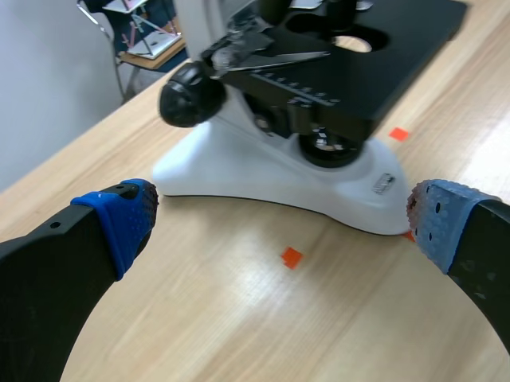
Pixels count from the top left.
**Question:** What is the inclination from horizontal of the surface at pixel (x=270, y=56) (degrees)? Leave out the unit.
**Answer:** 1

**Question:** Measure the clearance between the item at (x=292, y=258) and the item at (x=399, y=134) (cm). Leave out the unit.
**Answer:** 19.5

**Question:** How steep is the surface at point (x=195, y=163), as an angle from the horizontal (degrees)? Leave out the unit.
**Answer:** 26

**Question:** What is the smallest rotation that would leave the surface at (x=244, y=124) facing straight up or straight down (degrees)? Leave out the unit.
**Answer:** 80

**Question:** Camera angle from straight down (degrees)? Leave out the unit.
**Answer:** 36

